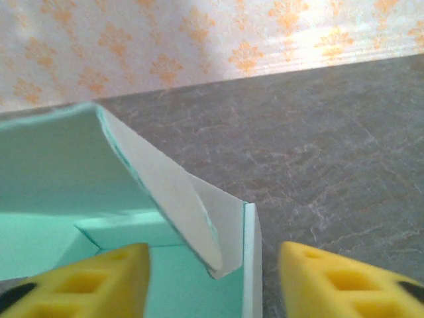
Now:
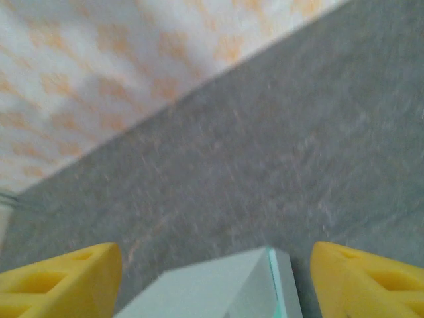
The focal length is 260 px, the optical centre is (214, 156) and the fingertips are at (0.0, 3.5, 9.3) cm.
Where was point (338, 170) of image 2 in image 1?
[338, 177]
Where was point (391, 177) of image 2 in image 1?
[401, 195]
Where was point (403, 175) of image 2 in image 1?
[415, 196]
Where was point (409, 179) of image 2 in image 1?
[421, 200]
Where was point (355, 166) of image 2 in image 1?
[359, 177]
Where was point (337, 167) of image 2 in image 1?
[337, 174]
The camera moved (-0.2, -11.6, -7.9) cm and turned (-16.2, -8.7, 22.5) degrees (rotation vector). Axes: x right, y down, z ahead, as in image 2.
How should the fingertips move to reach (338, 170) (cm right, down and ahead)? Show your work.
Same point in image 1: (338, 177)
Lens distortion: small
With the camera's turn undone = (338, 177) rotated by (16.2, 8.7, -22.5) degrees = (380, 38)
Parallax in y = 38 − 170 = -132 px
Pixels from centre = 38 − 156 = -118 px
Depth = (focal length × move down − pixels from centre × move ahead) ÷ parallax = (260 × (-11.6) − (-118) × (-7.9)) ÷ (-132) = (-3016 − 932.2) ÷ (-132) = -3948.2 ÷ (-132) = 29.9 cm
Right of the camera = (x − centre x) × depth ÷ focal length = (338 − 214) × 29.9 ÷ 260 = 14.3 cm
Down from the camera = (y − centre y) × depth ÷ focal length = (170 − 156) × 29.9 ÷ 260 = 1.6 cm
Offset = (right, down, depth) − fingertips = (14.3, 1.6, 29.9) − (0.0, 3.5, 9.3) = (14.3, -1.9, 20.6) cm
Between the fingers? no
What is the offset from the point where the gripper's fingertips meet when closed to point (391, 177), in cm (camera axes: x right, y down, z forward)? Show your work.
Same point in image 1: (401, 195)
Lens distortion: small
With the camera's turn undone = (401, 195) rotated by (16.2, 8.7, -22.5) degrees = (463, 26)
Parallax in y = 26 − 177 = -151 px
Pixels from centre = 26 − 156 = -130 px
Depth = (focal length × move down − pixels from centre × move ahead) ÷ parallax = (260 × (-11.6) − (-130) × (-7.9)) ÷ (-151) = (-3016 − 1027) ÷ (-151) = -4043 ÷ (-151) = 26.8 cm
Right of the camera ≈ 18.5 cm
Down from the camera ≈ 2.2 cm
Offset = (right, down, depth) − fingertips = (18.5, 2.2, 26.8) − (0.0, 3.5, 9.3) = (18.5, -1.3, 17.5) cm
Between the fingers? no
